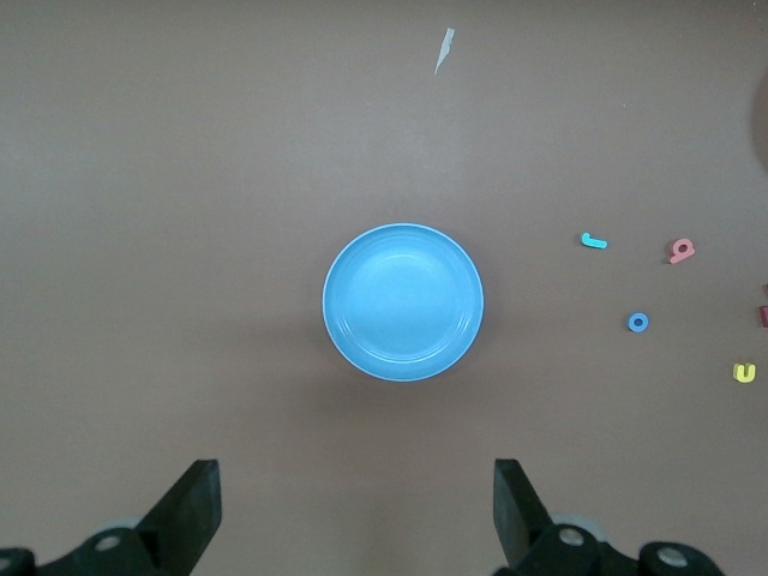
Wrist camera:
The gap between the jaw tips and the blue plate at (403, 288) is about 429 mm.
